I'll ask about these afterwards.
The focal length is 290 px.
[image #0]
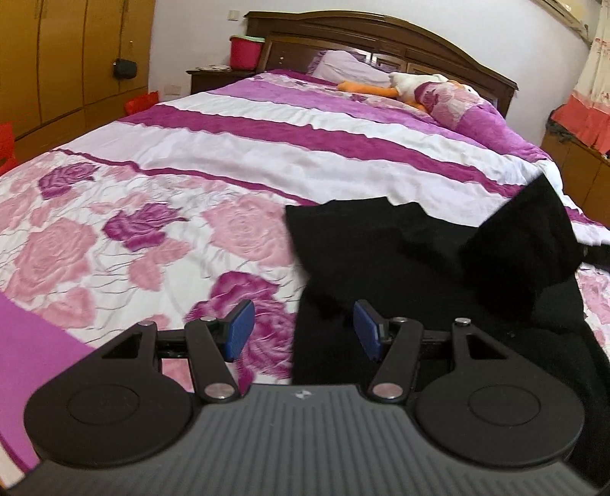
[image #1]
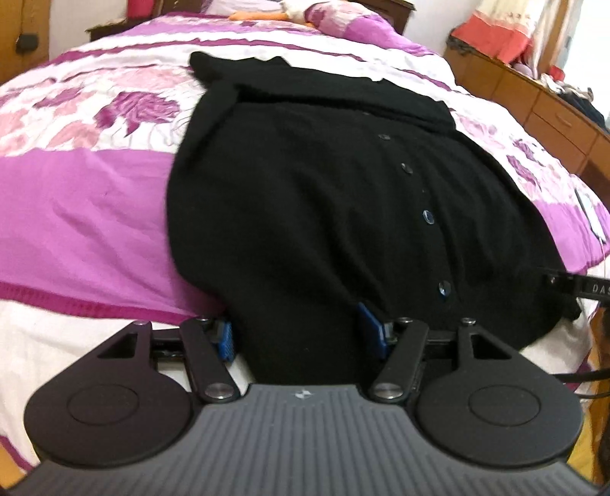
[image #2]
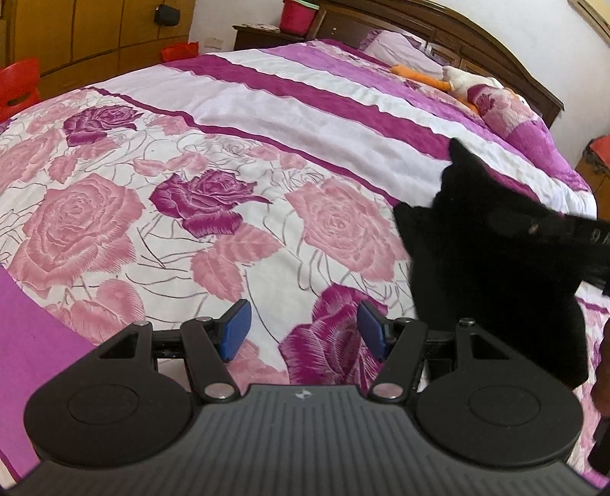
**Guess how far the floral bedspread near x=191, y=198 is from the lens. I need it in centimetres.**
22.2 centimetres

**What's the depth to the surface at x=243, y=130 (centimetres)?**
32.9 centimetres

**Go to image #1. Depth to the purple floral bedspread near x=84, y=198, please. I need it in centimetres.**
14.4 centimetres

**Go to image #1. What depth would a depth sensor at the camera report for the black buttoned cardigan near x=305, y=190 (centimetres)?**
18.9 centimetres

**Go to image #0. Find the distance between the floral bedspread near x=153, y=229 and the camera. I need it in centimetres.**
26.7 centimetres

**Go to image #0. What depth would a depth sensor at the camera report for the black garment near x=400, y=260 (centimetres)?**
28.5 centimetres

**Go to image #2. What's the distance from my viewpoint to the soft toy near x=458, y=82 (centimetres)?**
117.0 centimetres

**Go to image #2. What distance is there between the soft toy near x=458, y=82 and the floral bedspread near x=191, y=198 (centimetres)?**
152.3 centimetres

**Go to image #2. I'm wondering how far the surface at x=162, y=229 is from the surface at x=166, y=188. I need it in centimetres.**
5.1 centimetres

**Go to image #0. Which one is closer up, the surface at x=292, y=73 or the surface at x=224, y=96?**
the surface at x=224, y=96

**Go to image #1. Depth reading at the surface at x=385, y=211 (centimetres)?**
19.6 centimetres

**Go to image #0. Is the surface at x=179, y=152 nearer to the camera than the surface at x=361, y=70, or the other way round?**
the surface at x=179, y=152

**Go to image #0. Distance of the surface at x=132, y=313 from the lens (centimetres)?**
18.8 centimetres

